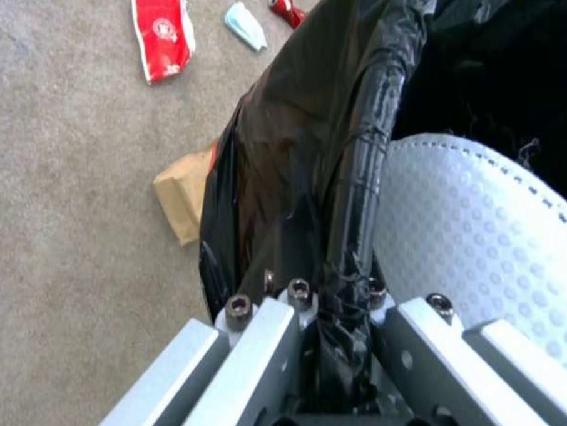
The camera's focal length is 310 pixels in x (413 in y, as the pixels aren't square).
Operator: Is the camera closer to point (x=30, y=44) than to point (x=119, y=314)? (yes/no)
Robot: no
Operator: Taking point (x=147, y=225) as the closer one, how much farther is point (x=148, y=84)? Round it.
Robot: 3 in.
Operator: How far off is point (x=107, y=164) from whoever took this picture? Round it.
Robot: Maybe 18 in.
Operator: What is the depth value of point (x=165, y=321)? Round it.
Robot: I'd estimate 17 in.
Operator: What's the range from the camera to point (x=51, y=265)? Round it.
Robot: Somewhere near 15 in.
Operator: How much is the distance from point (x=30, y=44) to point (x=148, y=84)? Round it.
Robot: I'd say 6 in.
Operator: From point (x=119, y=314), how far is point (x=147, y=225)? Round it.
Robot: They're about 4 in apart.
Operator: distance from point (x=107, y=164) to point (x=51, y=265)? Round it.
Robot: approx 5 in
